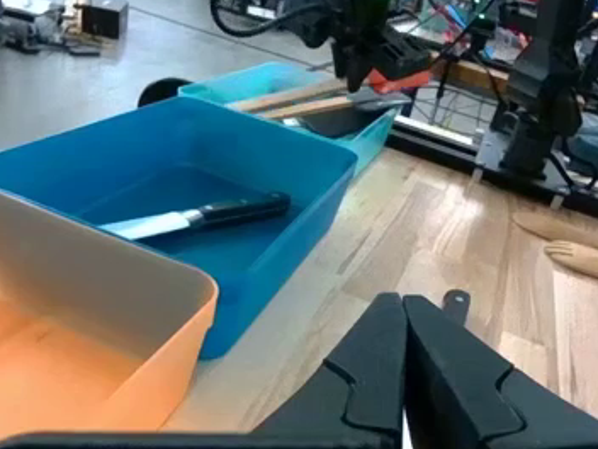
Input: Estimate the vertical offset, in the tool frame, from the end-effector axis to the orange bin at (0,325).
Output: 9.7 cm down
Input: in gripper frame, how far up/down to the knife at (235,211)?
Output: 8.6 cm down
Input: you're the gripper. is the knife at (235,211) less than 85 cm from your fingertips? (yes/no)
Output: yes
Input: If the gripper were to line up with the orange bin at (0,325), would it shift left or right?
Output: left
